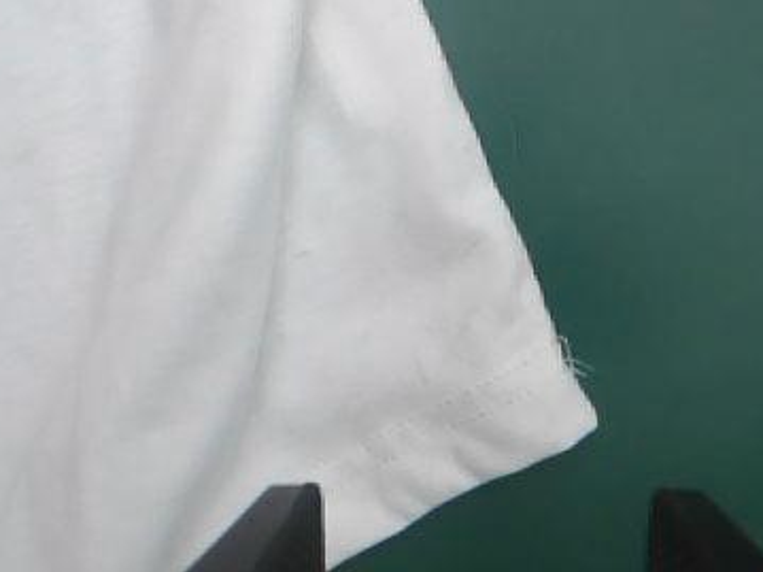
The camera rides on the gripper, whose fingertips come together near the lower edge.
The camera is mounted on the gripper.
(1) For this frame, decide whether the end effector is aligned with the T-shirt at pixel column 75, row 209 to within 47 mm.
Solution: no
